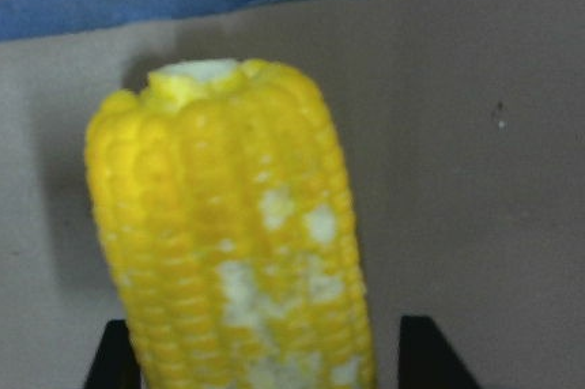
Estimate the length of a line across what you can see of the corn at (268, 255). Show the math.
Real size ~ 4.7 cm
Endpoints: (114, 277), (355, 244)
Size in the image = sqrt((355 - 114)**2 + (277 - 244)**2) = 243 px
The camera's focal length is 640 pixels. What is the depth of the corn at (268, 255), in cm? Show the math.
Distance = focal length * real size / size in the image = 640 * 4.7 / 243 = 12.4 cm
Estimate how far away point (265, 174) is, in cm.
11.4
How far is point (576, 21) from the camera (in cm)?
14.9
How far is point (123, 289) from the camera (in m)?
0.123
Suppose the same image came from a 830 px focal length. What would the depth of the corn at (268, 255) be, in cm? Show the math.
Distance = focal length * real size / size in the image = 830 * 4.7 / 243 = 16.1 cm
